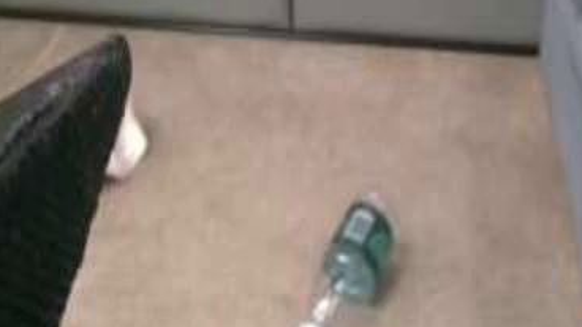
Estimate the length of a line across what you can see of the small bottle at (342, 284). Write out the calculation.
Physical span ≈ 5.9 cm
Edges: (322, 277), (377, 298)
Apparent span = √((377 - 322)² + (298 - 277)²) = 59 px
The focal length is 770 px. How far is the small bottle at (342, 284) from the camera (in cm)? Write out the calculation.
Distance = focal length × physical span / apparent span = 770 × 5.9 / 59 = 77.0 cm
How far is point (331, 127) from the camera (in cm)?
103.8
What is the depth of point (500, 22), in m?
1.230
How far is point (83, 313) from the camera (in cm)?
75.8
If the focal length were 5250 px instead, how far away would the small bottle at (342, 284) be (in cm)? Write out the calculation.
Distance = focal length × physical span / apparent span = 5250 × 5.9 / 59 = 525.0 cm
